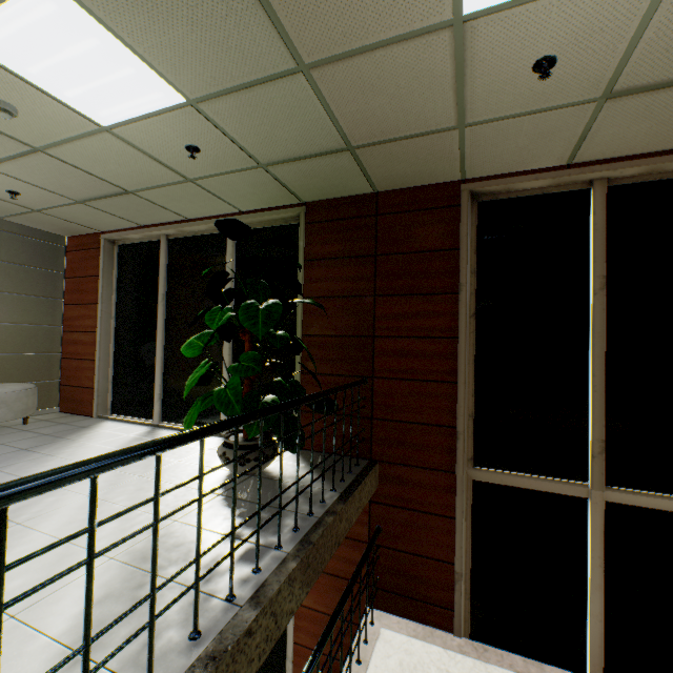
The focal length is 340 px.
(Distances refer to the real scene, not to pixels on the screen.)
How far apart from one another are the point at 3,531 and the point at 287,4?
2658 mm

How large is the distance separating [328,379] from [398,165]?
2587mm

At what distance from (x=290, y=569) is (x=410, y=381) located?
7.83 ft

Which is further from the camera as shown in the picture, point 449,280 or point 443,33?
point 449,280

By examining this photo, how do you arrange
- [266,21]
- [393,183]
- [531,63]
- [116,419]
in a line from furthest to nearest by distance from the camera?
[116,419]
[393,183]
[531,63]
[266,21]

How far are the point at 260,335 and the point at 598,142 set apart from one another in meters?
3.53

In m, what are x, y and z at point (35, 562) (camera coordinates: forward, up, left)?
(2.08, -1.40, 1.86)

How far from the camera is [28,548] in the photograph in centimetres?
221

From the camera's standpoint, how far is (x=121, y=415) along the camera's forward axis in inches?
233

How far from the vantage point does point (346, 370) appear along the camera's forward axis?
4.25 metres

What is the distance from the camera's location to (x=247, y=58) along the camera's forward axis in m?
2.25

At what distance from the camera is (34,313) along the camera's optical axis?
590 centimetres

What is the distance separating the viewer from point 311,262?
4.48 meters

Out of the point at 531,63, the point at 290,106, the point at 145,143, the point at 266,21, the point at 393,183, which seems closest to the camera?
the point at 266,21

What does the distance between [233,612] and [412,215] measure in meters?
3.94

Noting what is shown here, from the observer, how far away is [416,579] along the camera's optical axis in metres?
3.86

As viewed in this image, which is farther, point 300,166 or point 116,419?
point 116,419

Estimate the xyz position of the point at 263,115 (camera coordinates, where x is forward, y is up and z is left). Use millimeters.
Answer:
(2807, 1846, 610)

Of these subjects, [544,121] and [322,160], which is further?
[322,160]

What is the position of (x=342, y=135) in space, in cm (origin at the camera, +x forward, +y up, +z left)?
(307, 184, -5)

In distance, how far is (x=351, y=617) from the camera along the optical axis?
3.10 meters

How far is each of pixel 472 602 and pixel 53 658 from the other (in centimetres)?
396

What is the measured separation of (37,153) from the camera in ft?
11.4
